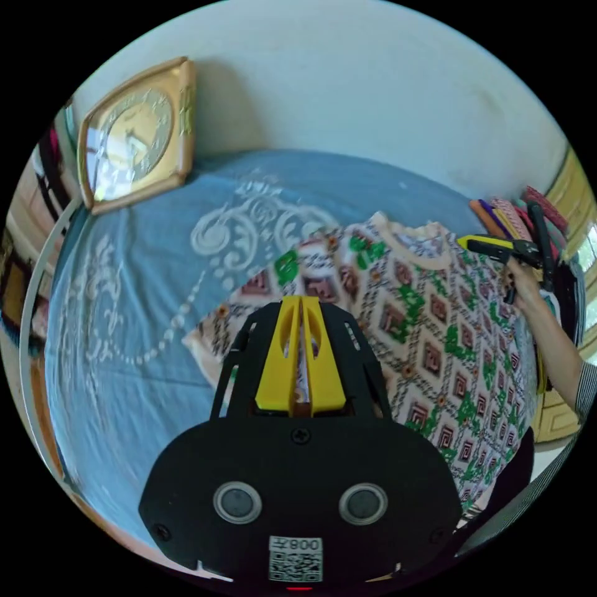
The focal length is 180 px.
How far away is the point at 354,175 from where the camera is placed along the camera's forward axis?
460 millimetres

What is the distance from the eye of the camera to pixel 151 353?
0.720ft

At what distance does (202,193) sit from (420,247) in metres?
0.582

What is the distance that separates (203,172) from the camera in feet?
1.318

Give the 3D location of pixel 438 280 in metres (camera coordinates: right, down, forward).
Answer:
(0.331, -0.053, 0.340)

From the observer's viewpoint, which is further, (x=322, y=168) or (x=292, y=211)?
(x=322, y=168)

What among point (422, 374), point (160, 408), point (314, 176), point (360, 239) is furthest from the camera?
point (314, 176)

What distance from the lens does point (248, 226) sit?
0.335 m

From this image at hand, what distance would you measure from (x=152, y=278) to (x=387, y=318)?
0.454 m

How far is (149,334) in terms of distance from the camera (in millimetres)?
230

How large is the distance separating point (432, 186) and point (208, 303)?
3.168 ft

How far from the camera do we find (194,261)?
29.2 cm

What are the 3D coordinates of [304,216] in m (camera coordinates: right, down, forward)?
(0.008, -0.190, 0.360)

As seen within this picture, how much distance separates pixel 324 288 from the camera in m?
0.291

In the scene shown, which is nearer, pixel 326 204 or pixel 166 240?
pixel 166 240

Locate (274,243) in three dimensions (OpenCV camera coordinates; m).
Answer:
(-0.051, -0.115, 0.325)

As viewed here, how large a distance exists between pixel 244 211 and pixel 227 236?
0.081 metres

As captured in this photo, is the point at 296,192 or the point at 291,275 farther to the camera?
the point at 296,192

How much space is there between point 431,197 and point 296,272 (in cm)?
66.6

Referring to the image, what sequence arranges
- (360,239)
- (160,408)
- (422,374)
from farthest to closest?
(360,239) > (422,374) > (160,408)

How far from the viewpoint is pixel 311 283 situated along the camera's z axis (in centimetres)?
29.5

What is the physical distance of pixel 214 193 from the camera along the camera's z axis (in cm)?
36.9

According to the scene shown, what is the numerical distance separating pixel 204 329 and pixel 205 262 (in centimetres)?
13.3
